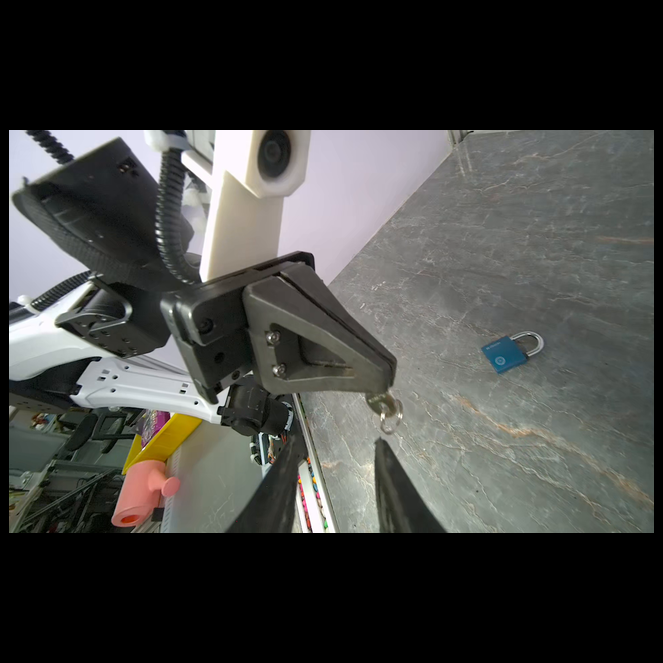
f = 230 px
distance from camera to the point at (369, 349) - 10.7 centimetres.
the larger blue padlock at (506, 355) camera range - 28.7 centimetres.
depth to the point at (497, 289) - 34.7 centimetres.
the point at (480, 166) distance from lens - 49.6 centimetres.
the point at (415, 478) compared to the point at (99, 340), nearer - The point at (99, 340).
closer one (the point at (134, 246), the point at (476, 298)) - The point at (134, 246).
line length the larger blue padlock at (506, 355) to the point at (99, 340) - 42.8 centimetres.
